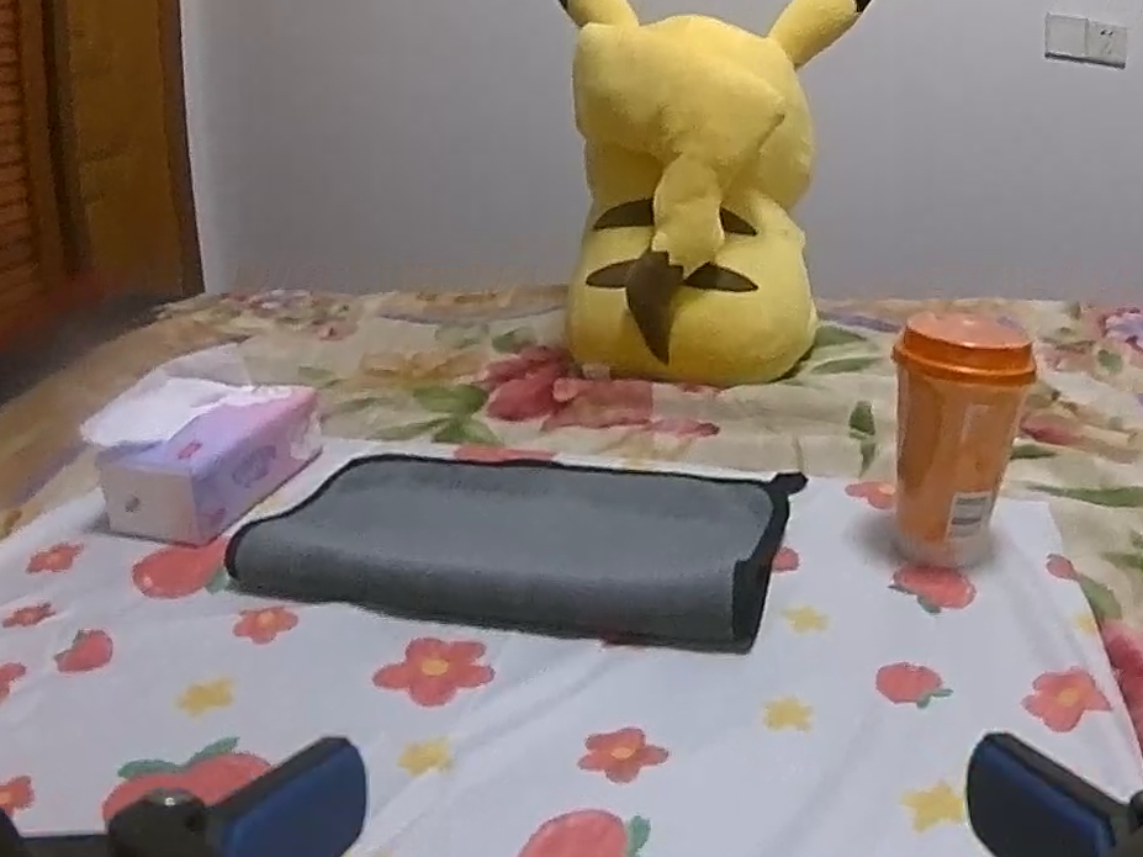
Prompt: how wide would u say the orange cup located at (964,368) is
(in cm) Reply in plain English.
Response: To fit around the orange cup located at (964,368), the fingers should spread 6.5 centimetres.

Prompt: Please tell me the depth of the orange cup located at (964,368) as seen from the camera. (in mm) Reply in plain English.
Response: The orange cup located at (964,368) appears at a camera distance of 456 millimetres.

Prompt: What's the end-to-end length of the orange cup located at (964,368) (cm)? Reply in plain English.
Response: Based on the photo, the length of the orange cup located at (964,368) is estimated at 14.4 centimetres.

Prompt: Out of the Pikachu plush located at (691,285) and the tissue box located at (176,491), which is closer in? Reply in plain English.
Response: Of the Pikachu plush located at (691,285) and the tissue box located at (176,491), the lower depth value goes to the tissue box.

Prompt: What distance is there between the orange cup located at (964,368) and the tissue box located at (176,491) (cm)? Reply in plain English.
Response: The Euclidean distance from the orange cup located at (964,368) to the tissue box located at (176,491) measures 46.9 centimetres.

